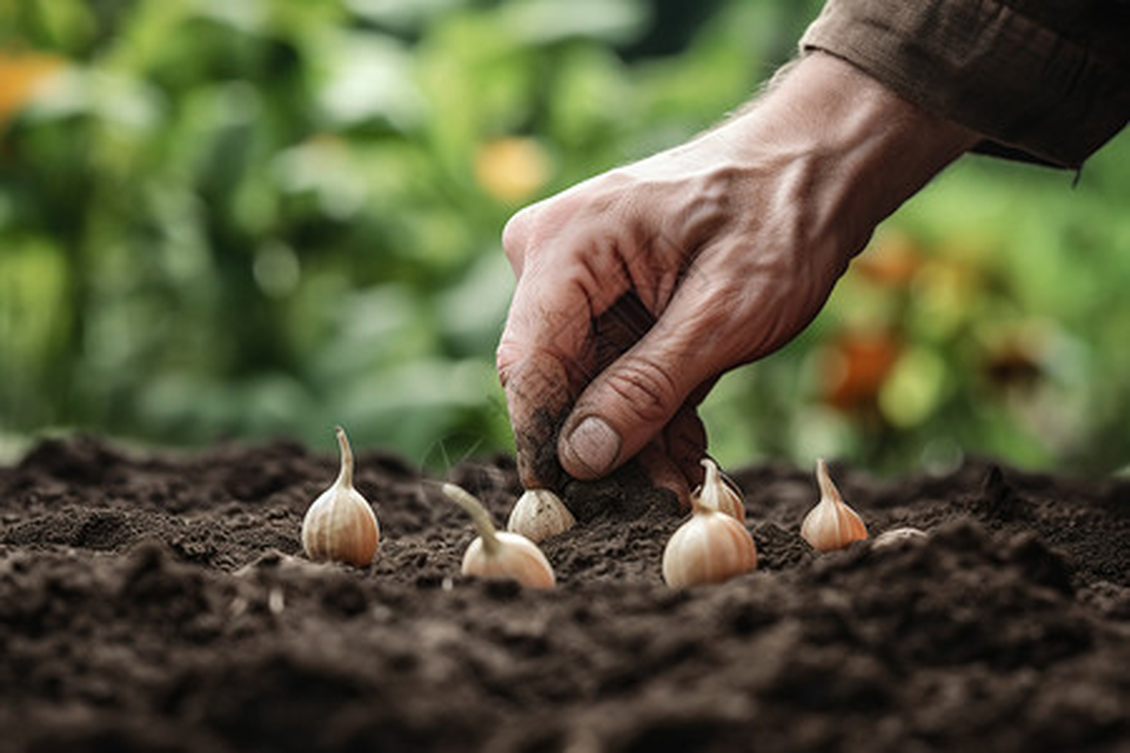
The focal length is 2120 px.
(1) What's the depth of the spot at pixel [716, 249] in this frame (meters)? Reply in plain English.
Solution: Its depth is about 0.716 metres.
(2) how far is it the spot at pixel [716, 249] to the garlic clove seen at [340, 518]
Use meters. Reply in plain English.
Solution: About 0.158 metres, straight-line.
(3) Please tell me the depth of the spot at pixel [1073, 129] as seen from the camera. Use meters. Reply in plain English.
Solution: Estimated at 0.743 metres.
